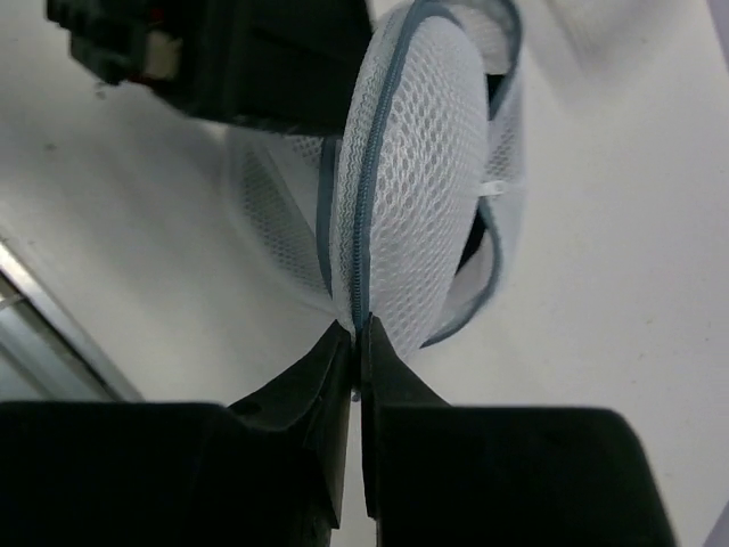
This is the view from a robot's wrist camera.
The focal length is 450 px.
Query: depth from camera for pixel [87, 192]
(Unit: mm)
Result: around 245 millimetres
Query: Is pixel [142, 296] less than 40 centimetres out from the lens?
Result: yes
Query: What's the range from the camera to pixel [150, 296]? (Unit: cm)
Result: around 26.1 centimetres
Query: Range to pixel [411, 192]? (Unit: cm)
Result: around 15.8 centimetres
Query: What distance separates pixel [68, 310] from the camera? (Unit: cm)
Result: around 24.3 centimetres
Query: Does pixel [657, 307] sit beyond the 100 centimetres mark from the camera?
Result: no
